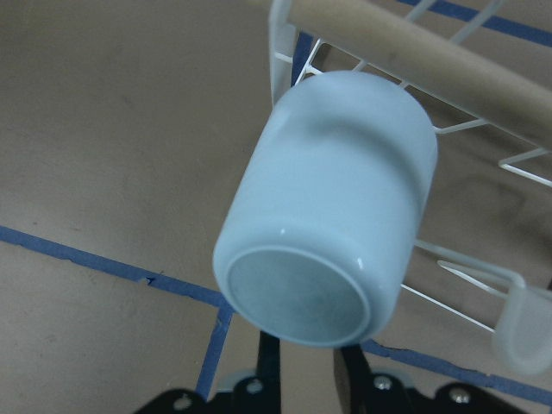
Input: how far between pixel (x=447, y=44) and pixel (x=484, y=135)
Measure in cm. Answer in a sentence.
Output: I get 19.8 cm.
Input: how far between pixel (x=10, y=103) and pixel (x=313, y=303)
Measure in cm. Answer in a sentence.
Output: I get 27.0 cm.
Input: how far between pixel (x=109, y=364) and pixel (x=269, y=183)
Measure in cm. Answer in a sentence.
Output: I get 21.8 cm.
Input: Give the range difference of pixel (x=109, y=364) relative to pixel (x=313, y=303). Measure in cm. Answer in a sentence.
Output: It's 15.4 cm farther away.
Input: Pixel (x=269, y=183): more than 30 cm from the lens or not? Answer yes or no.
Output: No
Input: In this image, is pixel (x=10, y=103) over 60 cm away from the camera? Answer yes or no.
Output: No
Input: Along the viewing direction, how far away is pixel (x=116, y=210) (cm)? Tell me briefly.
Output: 27.6 cm, roughly.
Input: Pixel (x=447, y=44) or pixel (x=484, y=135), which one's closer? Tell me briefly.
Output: Going with pixel (x=447, y=44).
